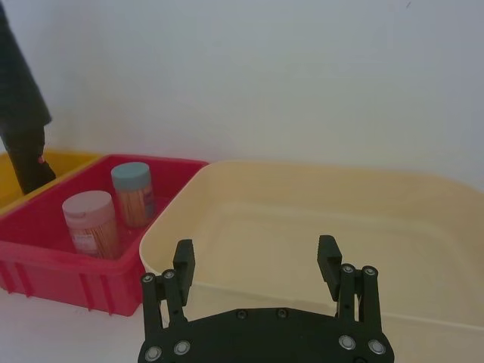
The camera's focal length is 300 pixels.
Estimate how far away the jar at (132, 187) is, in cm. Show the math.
Actual size: about 8.9 cm
Edge pixels: (128, 162), (139, 226)
Apparent size = sqrt((139 - 128)^2 + (226 - 162)^2) = 65 px
Depth = focal length * actual size / apparent size = 300 * 8.9 / 65 = 41.1 cm
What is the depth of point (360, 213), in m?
0.433
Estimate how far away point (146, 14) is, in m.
0.405
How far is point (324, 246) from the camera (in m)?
0.164
